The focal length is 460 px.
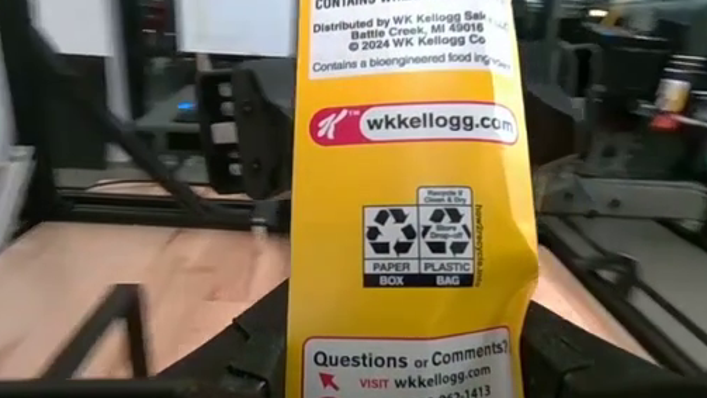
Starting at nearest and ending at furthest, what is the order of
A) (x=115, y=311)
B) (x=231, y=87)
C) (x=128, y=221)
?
1. (x=115, y=311)
2. (x=231, y=87)
3. (x=128, y=221)

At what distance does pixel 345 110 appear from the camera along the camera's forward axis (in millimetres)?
83

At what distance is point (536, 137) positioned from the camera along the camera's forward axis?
0.165 metres

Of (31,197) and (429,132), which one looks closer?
(429,132)

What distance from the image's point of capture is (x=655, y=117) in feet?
7.788

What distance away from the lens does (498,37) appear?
86mm

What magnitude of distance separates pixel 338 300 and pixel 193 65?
365.6 cm

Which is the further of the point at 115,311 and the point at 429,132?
the point at 115,311

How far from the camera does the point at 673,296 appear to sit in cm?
236.4

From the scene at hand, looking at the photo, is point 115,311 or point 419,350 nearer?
point 419,350

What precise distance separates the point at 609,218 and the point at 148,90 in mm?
3597

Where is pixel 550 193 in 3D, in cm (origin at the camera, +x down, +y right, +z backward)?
(-4.1, 143.9, -336.2)

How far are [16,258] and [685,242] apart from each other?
3653 millimetres

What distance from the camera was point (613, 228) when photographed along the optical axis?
3.214m

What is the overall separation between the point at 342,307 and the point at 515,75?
2.08 inches

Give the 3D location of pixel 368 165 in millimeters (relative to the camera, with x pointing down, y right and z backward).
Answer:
(-6, 3, -80)

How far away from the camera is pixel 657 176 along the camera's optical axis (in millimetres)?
3706

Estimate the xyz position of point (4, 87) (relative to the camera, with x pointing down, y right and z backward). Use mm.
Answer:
(-141, -443, -567)

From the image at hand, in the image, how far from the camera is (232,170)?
0.211m

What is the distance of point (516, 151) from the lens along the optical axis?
0.264 feet

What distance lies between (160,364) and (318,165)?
382mm

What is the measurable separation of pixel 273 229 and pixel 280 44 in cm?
250.5

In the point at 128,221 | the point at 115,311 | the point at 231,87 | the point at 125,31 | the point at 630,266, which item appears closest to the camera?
the point at 115,311
